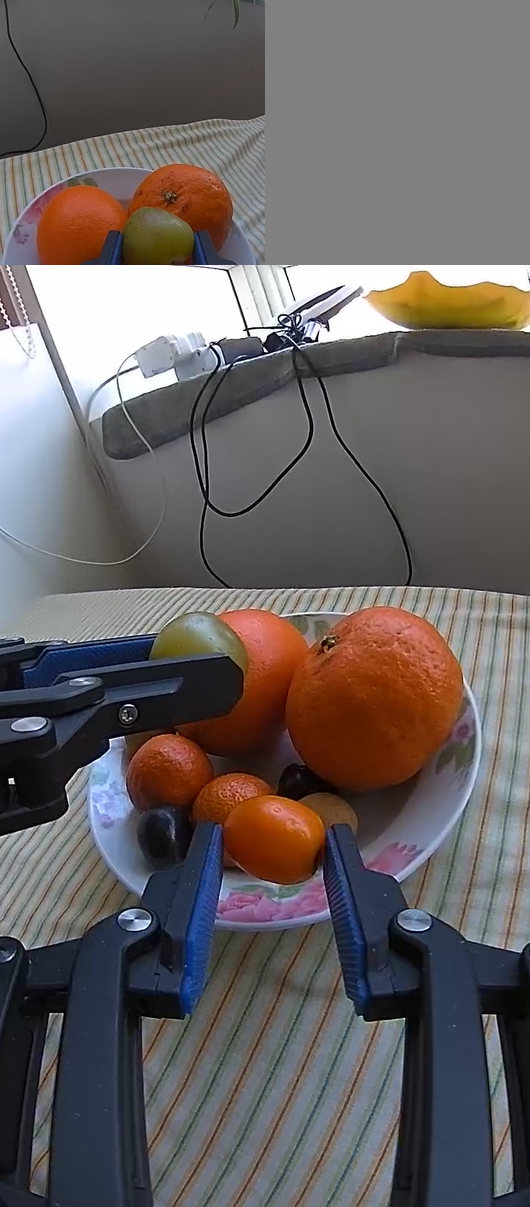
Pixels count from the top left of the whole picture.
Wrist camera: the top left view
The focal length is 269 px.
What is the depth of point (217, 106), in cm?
63.1
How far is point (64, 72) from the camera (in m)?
0.415
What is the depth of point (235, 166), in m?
0.309
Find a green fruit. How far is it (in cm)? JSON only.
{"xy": [158, 244], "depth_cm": 10.5}
